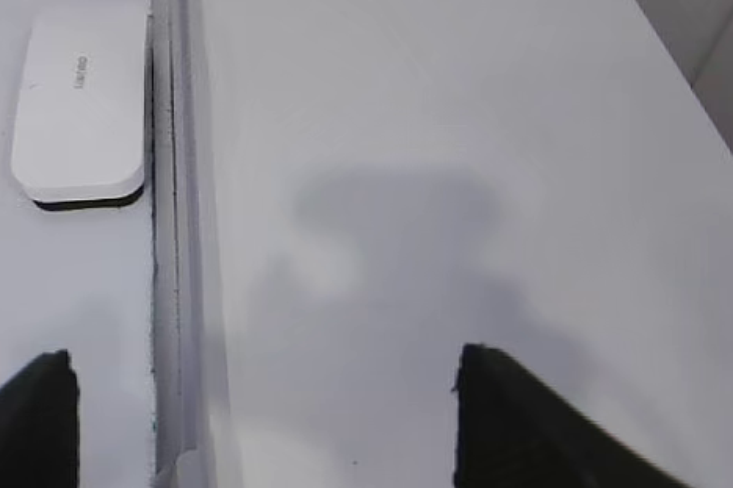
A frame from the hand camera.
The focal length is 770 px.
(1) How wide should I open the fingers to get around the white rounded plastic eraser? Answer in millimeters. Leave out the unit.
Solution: 59
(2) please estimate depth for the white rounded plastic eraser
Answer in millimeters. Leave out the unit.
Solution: 355
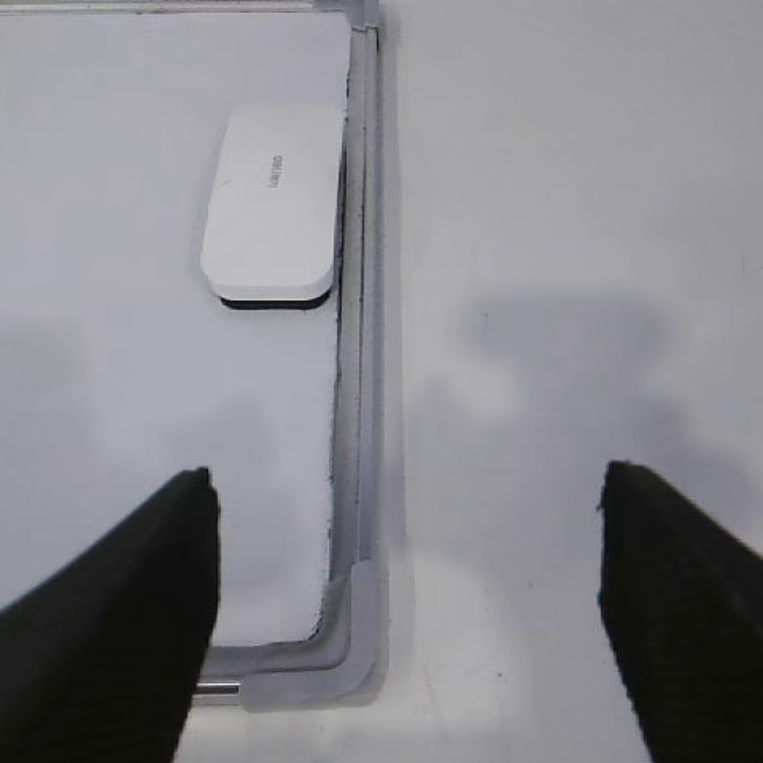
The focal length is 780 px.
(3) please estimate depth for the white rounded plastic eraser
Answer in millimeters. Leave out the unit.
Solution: 370
